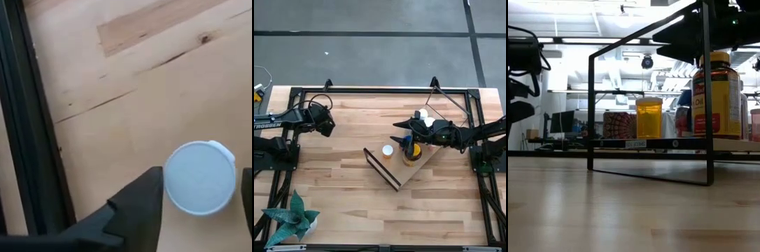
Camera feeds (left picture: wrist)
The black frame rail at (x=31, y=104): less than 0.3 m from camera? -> yes
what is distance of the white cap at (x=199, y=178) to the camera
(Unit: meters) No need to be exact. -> 0.10 m
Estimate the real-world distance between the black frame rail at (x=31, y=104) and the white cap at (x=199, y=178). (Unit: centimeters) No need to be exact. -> 14 cm
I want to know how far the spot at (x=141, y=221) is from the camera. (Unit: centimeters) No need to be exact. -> 7 cm
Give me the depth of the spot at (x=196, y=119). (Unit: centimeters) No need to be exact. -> 16 cm
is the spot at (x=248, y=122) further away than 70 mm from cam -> yes
